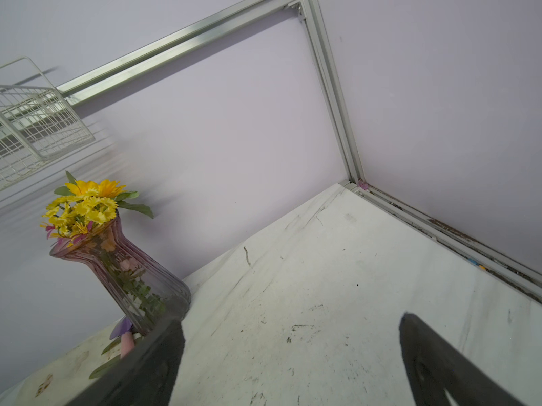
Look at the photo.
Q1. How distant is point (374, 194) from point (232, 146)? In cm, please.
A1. 35.8 cm

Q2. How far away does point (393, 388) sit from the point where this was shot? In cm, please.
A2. 23.3 cm

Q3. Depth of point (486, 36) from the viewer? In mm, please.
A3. 217 mm

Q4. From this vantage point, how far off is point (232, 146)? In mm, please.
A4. 506 mm

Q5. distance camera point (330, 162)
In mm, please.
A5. 581 mm

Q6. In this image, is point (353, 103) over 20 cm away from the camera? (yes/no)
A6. yes

